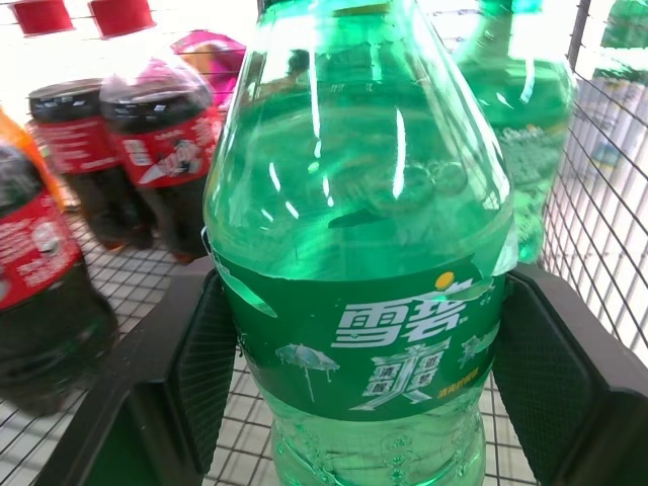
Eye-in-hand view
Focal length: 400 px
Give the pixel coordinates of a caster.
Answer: This photo doesn't show any caster.
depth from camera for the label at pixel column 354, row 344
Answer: 6.3 cm
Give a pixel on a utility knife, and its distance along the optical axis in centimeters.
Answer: I can't answer that: there isn't a utility knife in the photo.
